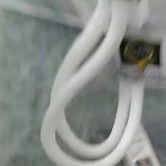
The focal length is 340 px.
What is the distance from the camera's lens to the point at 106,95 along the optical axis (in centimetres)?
23.0

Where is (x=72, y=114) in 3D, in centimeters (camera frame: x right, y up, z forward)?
(-0.7, -2.1, 22.7)

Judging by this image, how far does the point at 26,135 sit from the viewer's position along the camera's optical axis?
22.7cm

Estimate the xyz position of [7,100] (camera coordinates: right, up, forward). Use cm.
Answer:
(-4.9, -1.2, 24.1)

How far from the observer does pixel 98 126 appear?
22.0 centimetres

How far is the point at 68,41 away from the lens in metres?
0.258

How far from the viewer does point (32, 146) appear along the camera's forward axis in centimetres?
22.2

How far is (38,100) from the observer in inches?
9.37

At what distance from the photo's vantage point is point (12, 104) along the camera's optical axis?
23.9 cm

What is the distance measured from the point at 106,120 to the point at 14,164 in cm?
6.2

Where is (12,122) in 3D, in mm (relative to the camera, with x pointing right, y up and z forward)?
(-44, -26, 233)

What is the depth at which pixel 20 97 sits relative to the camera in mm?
241

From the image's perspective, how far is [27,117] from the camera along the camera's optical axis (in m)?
0.233
